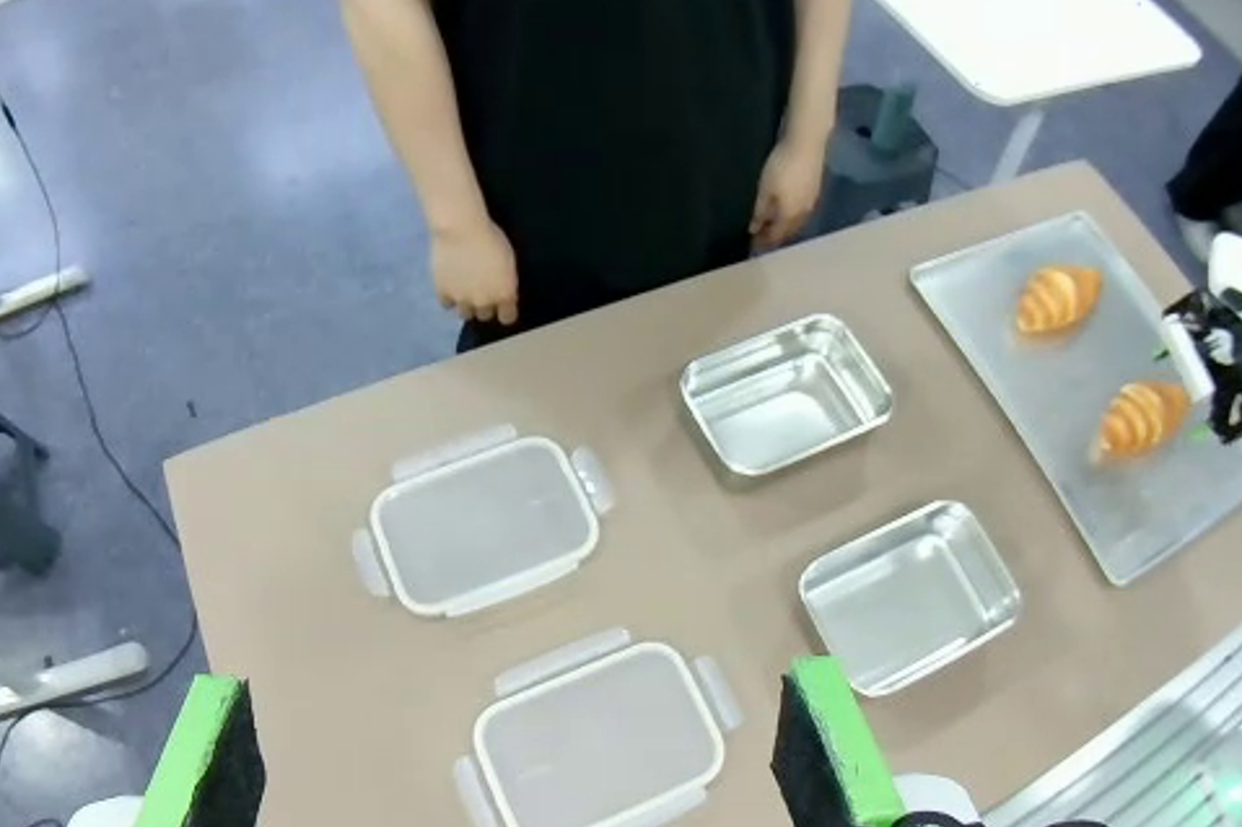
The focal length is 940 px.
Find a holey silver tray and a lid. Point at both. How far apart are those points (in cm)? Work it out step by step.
Holey silver tray: at (1136, 509), depth ≈ 82.2 cm
Lid: at (602, 742), depth ≈ 74.0 cm
Offset in the image plane ≈ 59.5 cm
Depth offset = 82.2 - 74.0 = 8.2 cm
Straight-line distance = √(offset in the image plane² + depth offset²) = √(59.5² + 8.2²) = 60.1 cm
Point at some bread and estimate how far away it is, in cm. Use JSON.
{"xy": [1064, 294], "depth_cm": 90.0}
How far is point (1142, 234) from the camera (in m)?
1.007
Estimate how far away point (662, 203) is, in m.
0.917
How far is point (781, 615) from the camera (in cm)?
78.9
